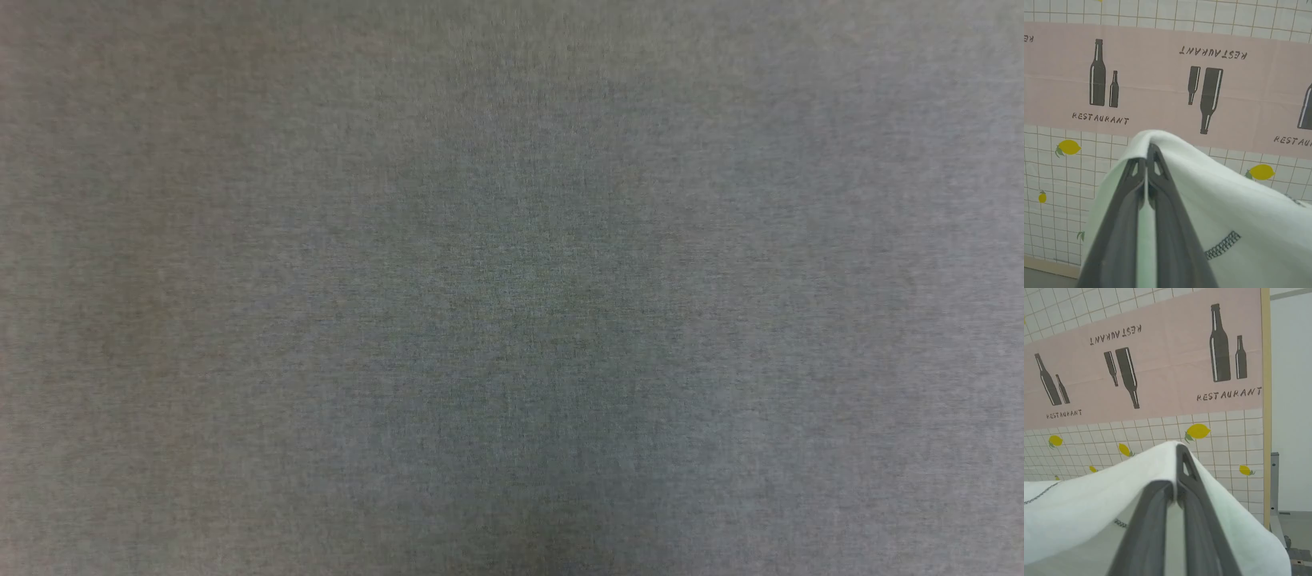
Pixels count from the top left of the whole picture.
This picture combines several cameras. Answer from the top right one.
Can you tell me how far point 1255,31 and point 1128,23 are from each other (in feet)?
1.10

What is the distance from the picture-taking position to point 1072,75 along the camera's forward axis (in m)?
0.54

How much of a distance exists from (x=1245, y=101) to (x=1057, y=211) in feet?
2.37

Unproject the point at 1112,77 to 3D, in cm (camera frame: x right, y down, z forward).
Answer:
(-16.2, -19.4, 55.1)

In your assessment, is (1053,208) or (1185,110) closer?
(1185,110)

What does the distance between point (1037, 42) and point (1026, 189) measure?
0.50 metres

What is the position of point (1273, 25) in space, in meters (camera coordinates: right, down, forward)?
(0.273, -0.309, 0.533)

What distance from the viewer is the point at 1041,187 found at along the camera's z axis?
642mm

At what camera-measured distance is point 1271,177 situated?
0.64 m

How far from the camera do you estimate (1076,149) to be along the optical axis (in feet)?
1.99

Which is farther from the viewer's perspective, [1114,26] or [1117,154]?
[1117,154]

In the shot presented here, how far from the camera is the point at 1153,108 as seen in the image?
0.58m

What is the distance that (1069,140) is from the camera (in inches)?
23.52

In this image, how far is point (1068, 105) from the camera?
1.863 ft

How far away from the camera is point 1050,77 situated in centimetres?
54.3

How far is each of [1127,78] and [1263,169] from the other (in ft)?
1.60

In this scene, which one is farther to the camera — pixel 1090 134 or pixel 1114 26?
pixel 1090 134
